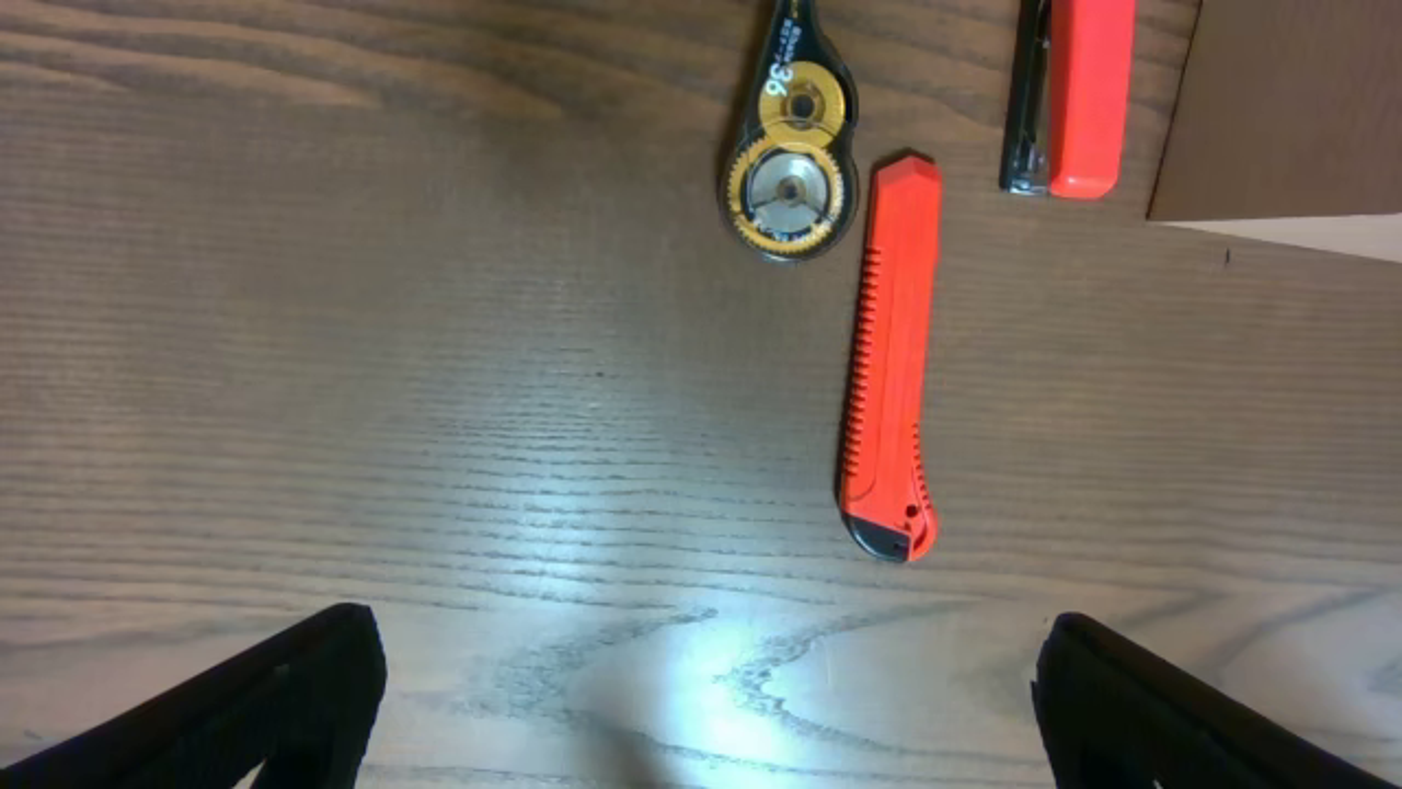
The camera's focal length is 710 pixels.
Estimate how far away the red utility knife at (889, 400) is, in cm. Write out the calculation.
Physical size ≈ 14.5 cm
Opposite edges: (887, 559), (892, 165)
Size in the image = √((892 − 887)² + (559 − 165)²) = 394 px
Depth = focal length × physical size / size in the image = 710 × 14.5 / 394 = 26.1 cm
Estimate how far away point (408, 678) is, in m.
0.28
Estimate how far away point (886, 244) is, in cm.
25.1
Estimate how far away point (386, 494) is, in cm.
26.0
